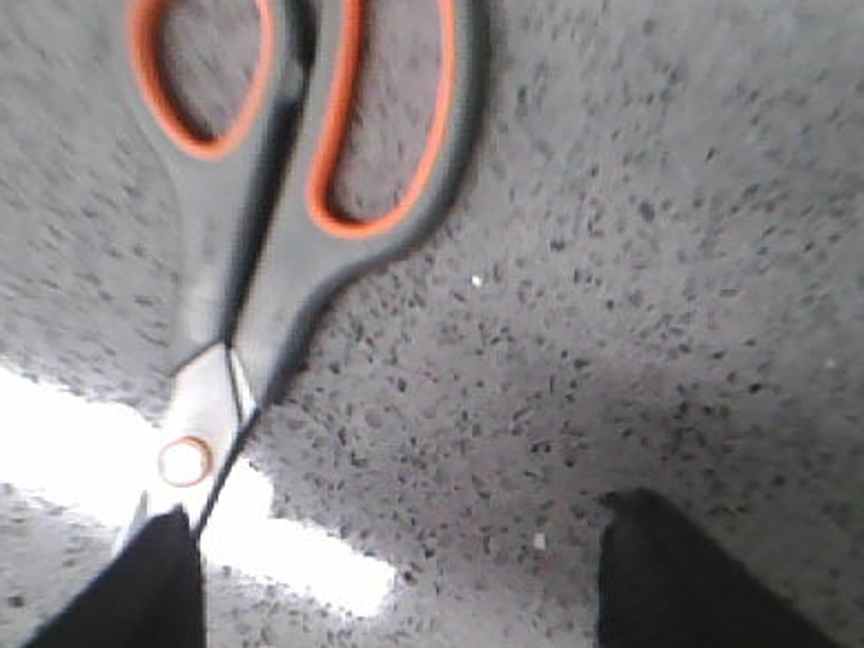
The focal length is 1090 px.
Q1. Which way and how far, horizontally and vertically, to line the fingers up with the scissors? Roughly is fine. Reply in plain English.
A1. 1in left and 0in up, then it's aligned.

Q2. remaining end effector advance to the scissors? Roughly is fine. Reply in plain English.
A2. Around 5in to go.

